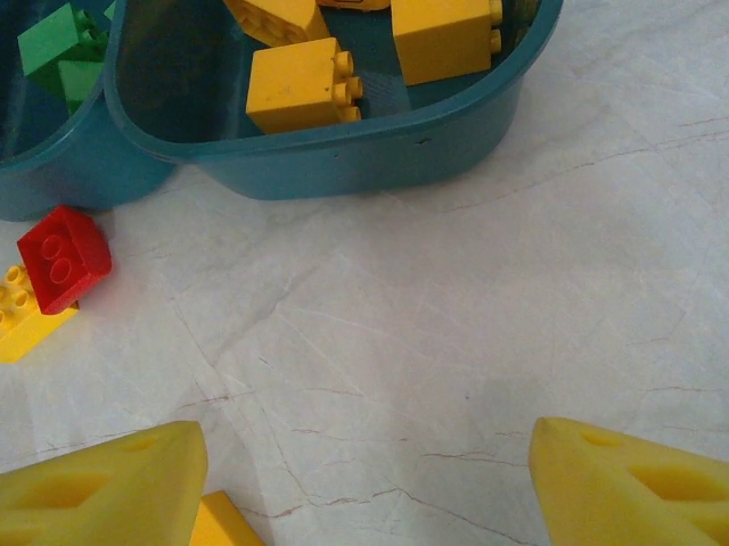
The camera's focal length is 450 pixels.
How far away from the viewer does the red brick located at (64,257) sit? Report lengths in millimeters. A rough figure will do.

217

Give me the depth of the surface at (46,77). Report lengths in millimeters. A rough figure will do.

247

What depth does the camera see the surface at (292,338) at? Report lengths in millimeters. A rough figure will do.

194

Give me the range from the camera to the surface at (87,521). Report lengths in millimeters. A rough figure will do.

57

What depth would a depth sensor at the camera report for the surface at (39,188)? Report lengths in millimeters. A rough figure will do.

202

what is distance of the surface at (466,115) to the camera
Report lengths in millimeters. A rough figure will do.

130

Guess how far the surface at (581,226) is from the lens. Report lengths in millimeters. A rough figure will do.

171

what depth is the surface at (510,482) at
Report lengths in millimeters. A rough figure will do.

155

